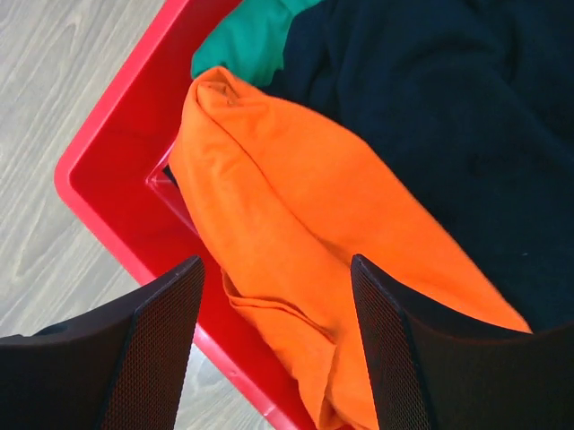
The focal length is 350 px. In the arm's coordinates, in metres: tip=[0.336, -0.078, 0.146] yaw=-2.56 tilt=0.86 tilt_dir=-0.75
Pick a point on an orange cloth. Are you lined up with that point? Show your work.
Orange cloth: pixel (288, 194)
Going straight down, the gripper lands at: (306, 245)
Offset right in the picture ≈ -0.010 m
Offset up in the picture ≈ 0.030 m
Picture right, in the arm's axes = (cos(yaw), sin(yaw)) = (cos(-2.56), sin(-2.56)) = (-0.836, -0.549)
Picture up, in the arm's axes = (-sin(yaw), cos(yaw)) = (0.549, -0.836)
Move = offset right * picture right + offset up * picture up = -0.010 * (-0.836, -0.549) + 0.030 * (0.549, -0.836) = (0.025, -0.020) m
New position = tip + move = (0.336, -0.078) + (0.025, -0.020) = (0.361, -0.098) m
Length of the move = sqrt(0.025^2 + (-0.020)^2) = 0.032 m
Lined up (within 0.02 m)? 0.032 >= 0.02, so no
